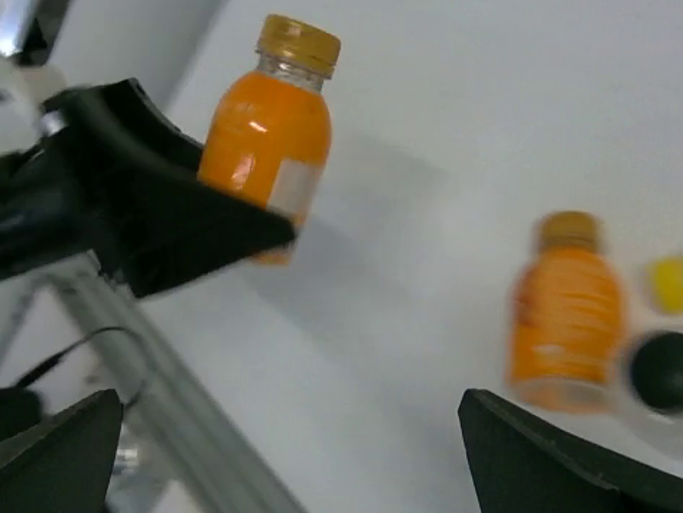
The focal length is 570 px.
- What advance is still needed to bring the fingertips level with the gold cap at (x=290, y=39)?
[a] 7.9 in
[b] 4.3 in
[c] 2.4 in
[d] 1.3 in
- a
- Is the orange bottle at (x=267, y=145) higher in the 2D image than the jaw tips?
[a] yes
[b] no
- a
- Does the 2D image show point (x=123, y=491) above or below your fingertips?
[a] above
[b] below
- b
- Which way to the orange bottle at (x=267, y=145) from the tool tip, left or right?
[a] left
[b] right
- a
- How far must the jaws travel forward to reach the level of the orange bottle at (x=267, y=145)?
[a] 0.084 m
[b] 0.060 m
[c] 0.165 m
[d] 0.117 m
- c
